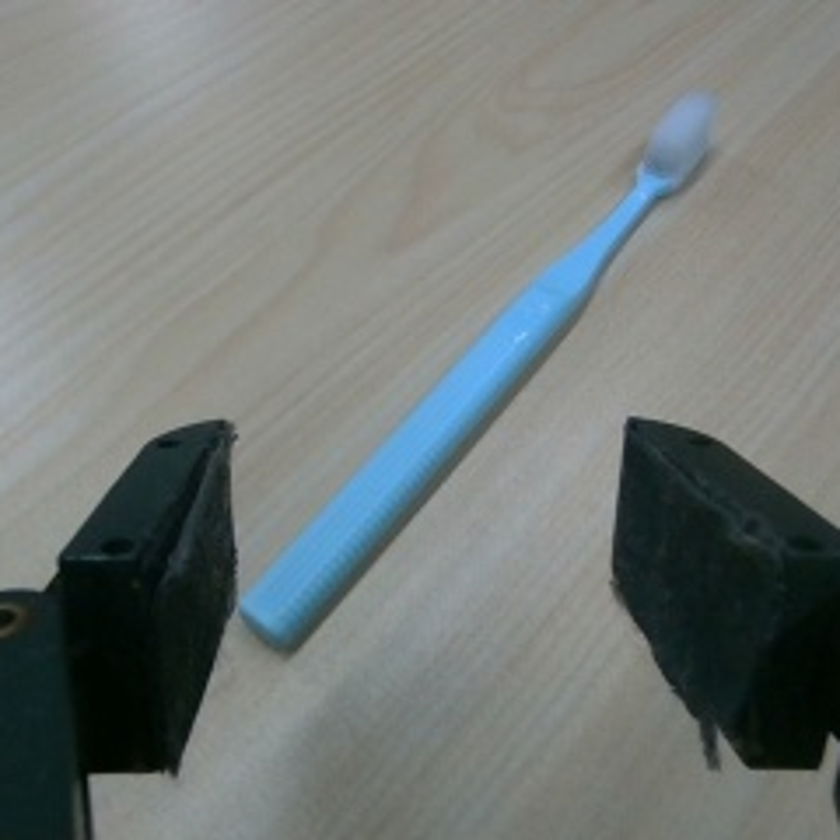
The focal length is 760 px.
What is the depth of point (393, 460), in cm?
16.1
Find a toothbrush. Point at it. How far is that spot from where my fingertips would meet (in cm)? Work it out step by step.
Where the fingertips would meet: at (436, 463), depth ~ 11.2 cm
Toothbrush: at (467, 397), depth ~ 16.8 cm
Ahead = object depth - fingertip depth = 16.8 - 11.2 = 5.6 cm
Right of the fingertips ~ 1.2 cm
Down from the fingertips ~ -1.1 cm
Total distance = sqrt(ahead**2 + right**2 + down**2) = sqrt(5.6**2 + 1.2**2 + (-1.1)**2) = 5.8 cm
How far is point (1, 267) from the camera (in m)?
0.217
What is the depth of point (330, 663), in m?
0.139
